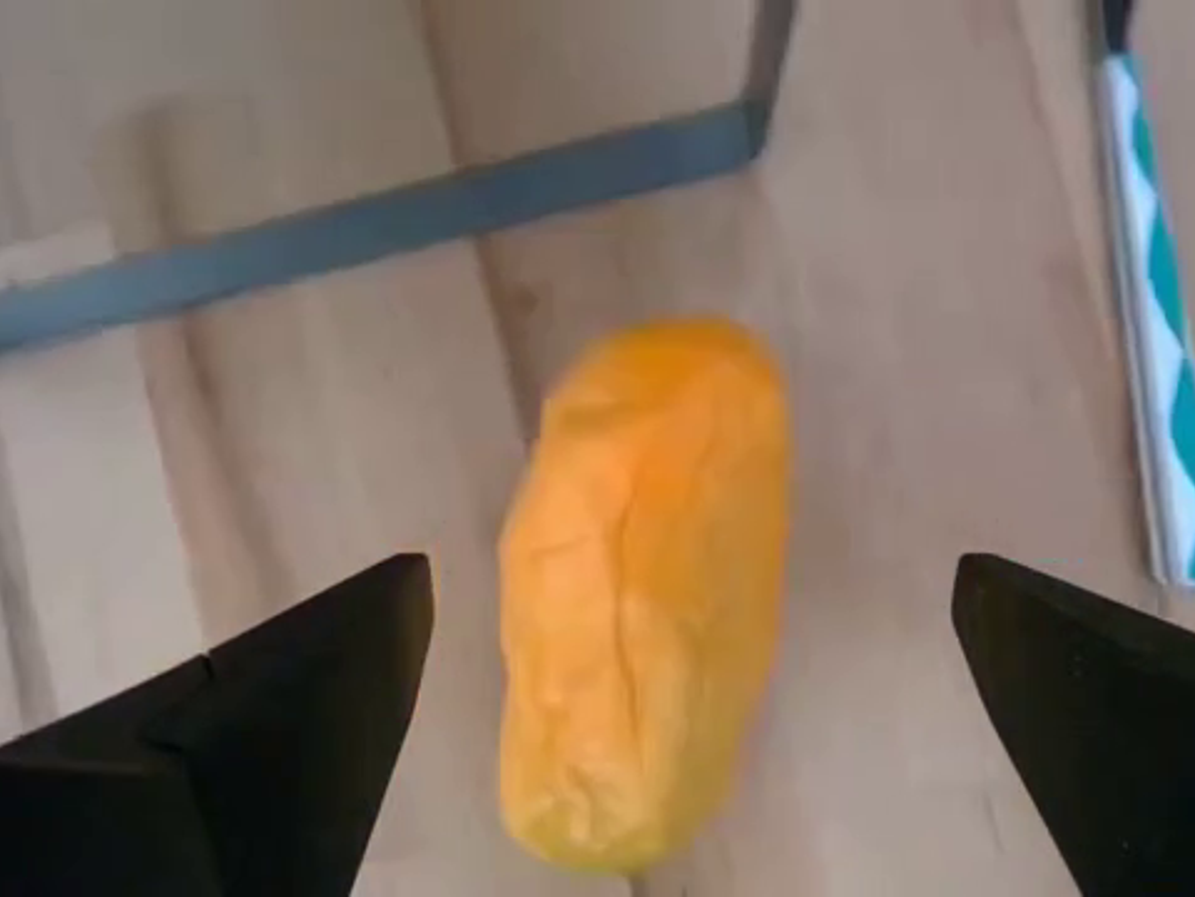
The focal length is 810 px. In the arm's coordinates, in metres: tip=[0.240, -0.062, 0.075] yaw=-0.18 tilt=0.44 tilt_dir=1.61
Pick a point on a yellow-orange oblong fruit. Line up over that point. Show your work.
Yellow-orange oblong fruit: pixel (646, 586)
Spot straight below the gripper: (704, 580)
Offset right in the picture: about -0.010 m
Offset up in the picture: about -0.001 m
Picture right, in the arm's axes = (cos(yaw), sin(yaw)) = (cos(-0.18), sin(-0.18)) = (0.984, -0.179)
Picture up, in the arm's axes = (-sin(yaw), cos(yaw)) = (0.179, 0.984)
Move = offset right * picture right + offset up * picture up = -0.010 * (0.984, -0.179) + (-0.001) * (0.179, 0.984) = (-0.010, 0.001) m
Target = tip + move = (0.240, -0.062) + (-0.010, 0.001) = (0.230, -0.061) m
Length of the move = sqrt((-0.010)^2 + 0.001^2) = 0.010 m
Lined up before the move (within 0.02 m)? 0.010 < 0.02, so yes
